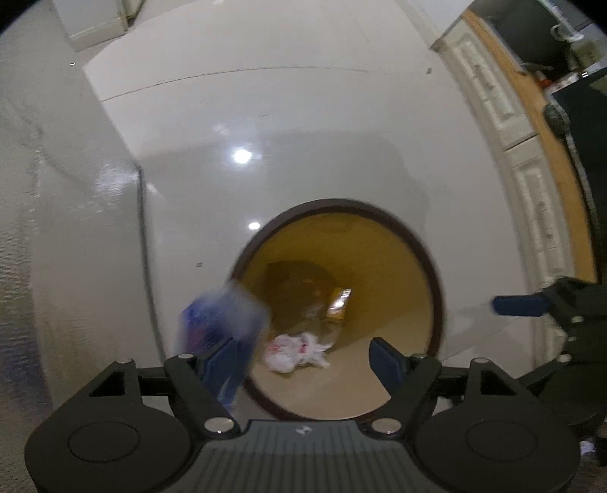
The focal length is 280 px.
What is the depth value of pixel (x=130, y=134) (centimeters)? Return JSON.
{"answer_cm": 48.3}

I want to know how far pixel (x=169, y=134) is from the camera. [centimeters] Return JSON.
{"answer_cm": 50.4}

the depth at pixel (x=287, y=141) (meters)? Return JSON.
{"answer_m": 0.563}

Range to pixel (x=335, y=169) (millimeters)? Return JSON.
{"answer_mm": 582}

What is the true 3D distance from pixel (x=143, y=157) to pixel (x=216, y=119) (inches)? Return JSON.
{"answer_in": 7.0}

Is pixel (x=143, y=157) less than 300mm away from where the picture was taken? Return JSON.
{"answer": false}

